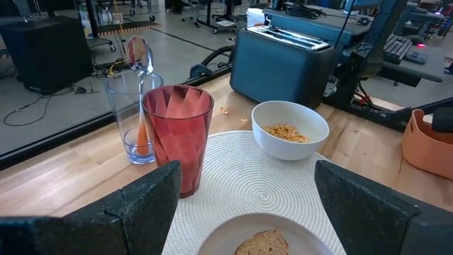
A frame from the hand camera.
horizontal and vertical gripper correction for the spoon at (138, 57) (centimetres; count right and up as positive): [-15, 4]
